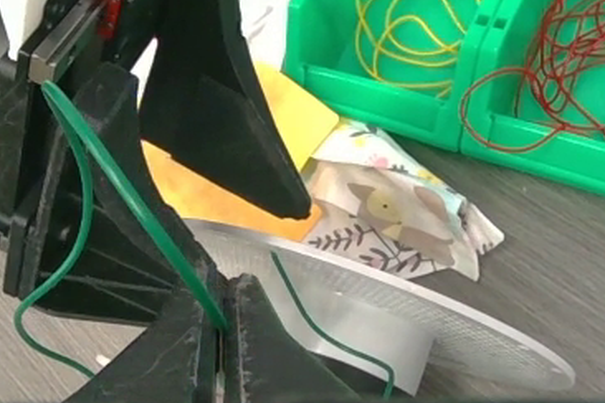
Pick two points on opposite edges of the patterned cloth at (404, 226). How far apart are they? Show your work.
Physical size: about 12.3 cm
Endpoints: (310, 165), (478, 274)
Size in pixels = sqrt((478 - 310)^2 + (274 - 165)^2) = 200 px
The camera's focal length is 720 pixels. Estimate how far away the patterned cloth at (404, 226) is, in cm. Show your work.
Depth = focal length * physical size / size in pixels = 720 * 12.3 / 200 = 44.3 cm
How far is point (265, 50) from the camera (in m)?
0.473
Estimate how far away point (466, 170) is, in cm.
44.4
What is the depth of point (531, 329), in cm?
39.7
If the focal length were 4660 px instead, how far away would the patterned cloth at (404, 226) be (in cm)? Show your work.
Depth = focal length * physical size / size in pixels = 4660 * 12.3 / 200 = 286.6 cm
